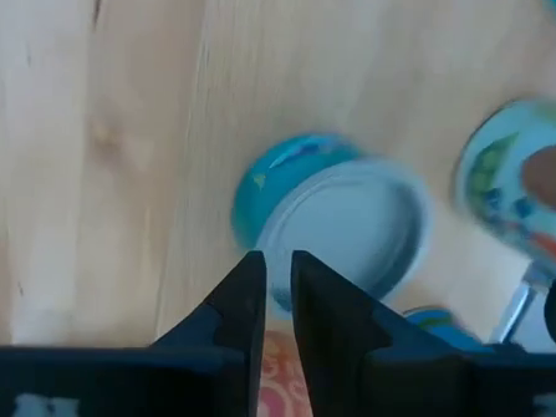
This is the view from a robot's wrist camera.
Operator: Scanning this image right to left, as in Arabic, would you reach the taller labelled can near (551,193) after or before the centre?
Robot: Before
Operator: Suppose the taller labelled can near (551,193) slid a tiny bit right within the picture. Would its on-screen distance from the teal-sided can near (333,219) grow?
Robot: Yes
